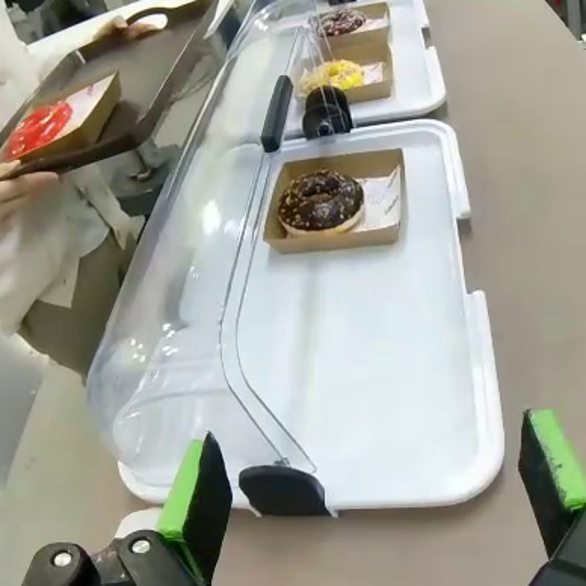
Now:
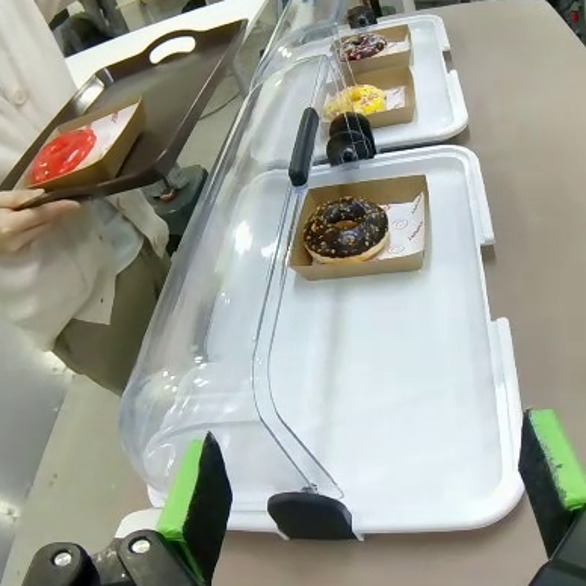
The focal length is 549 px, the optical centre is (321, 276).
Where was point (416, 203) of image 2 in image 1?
[392, 177]
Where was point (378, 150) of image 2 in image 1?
[354, 124]
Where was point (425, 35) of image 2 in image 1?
[404, 12]
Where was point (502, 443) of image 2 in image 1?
[477, 418]
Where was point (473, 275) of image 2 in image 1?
[449, 249]
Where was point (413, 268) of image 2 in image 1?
[388, 241]
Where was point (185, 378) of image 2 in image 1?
[154, 348]
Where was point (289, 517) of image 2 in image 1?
[261, 492]
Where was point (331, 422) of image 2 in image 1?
[305, 396]
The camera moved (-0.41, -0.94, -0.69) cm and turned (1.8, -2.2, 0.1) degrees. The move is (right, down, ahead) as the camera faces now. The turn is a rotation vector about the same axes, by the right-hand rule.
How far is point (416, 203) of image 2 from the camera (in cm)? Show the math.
In image 1: (392, 177)
Lens distortion: small
With the camera's turn undone = (392, 177) rotated by (-1.8, 2.2, -0.1) degrees = (413, 194)
Parallax in y = 194 − 203 = -9 px, too small to triangulate
Depth ≈ 60.3 cm
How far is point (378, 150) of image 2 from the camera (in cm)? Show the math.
In image 1: (354, 124)
Lens distortion: small
With the camera's turn undone = (354, 124) rotated by (-1.8, 2.2, -0.1) degrees = (375, 142)
Parallax in y = 142 − 150 = -8 px, too small to triangulate
Depth ≈ 69.1 cm
